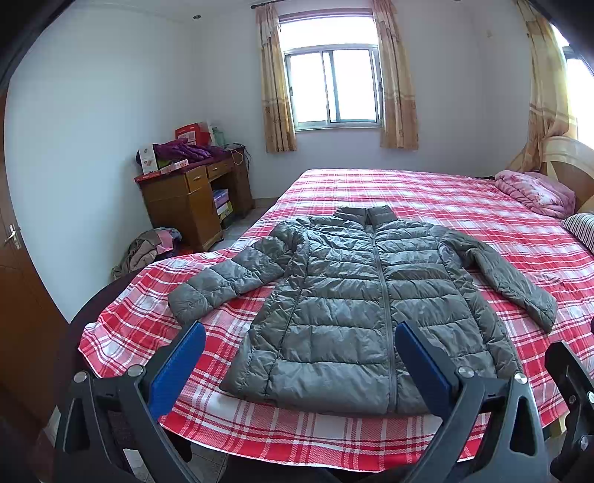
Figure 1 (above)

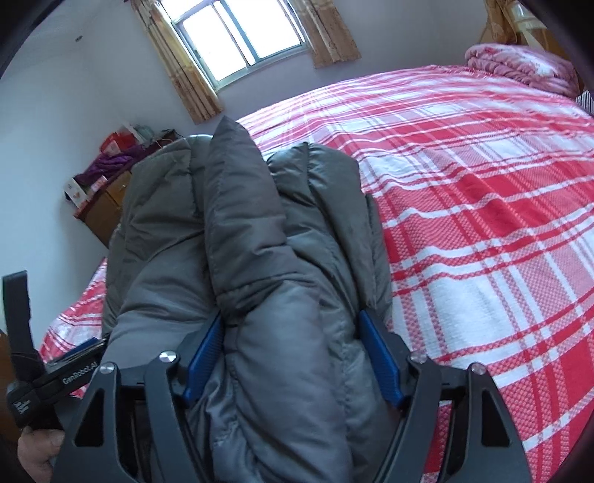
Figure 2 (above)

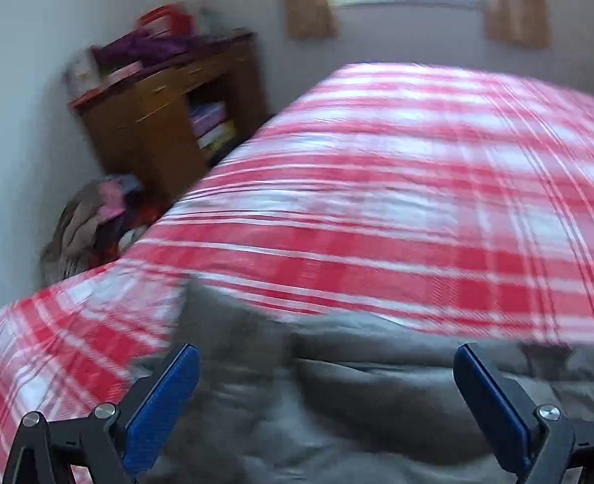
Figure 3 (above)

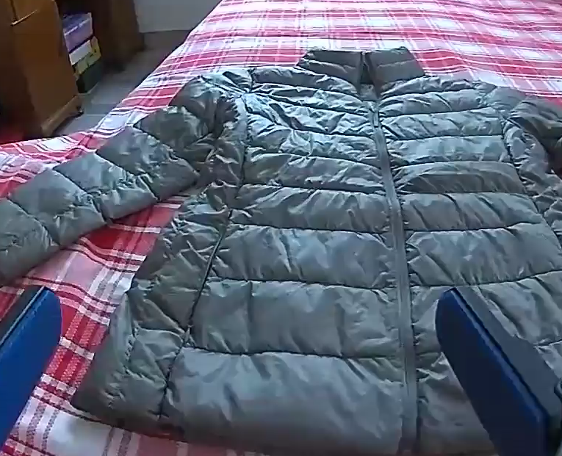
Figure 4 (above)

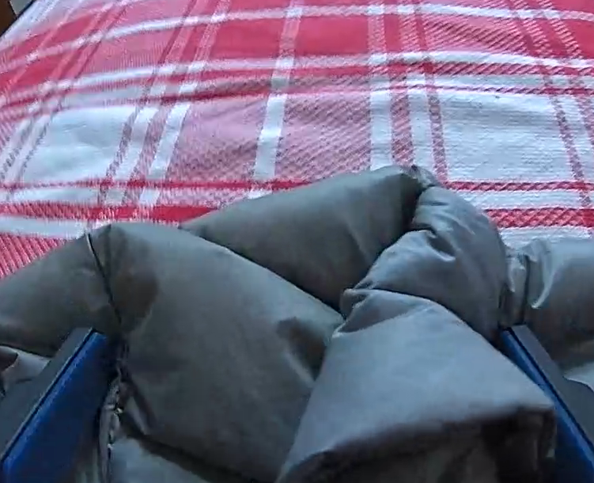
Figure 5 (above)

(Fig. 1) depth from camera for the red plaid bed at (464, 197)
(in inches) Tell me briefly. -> Depth: 37.3 inches.
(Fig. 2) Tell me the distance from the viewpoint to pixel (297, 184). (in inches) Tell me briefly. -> Depth: 4.8 inches.
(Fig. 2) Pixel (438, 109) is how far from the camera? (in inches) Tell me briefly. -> Around 10.8 inches.
